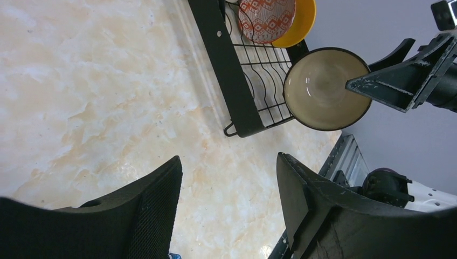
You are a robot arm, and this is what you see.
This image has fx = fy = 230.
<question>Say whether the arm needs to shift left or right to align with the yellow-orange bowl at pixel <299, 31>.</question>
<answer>right</answer>
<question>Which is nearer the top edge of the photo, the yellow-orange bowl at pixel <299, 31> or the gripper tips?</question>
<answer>the yellow-orange bowl at pixel <299, 31></answer>
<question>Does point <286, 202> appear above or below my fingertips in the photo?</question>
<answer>below</answer>
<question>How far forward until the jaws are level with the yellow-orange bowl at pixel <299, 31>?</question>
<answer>38.7 cm</answer>
